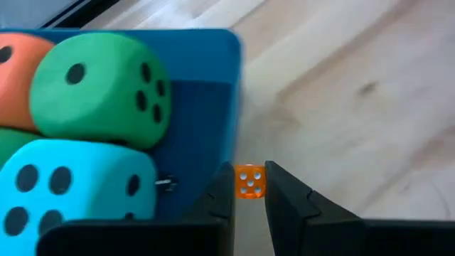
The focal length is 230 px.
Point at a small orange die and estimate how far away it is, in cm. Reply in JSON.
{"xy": [250, 173], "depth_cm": 9.8}
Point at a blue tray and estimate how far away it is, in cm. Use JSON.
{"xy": [197, 52], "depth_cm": 19.5}
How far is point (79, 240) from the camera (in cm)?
3.5
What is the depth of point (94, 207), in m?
0.135
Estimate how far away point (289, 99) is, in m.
0.215
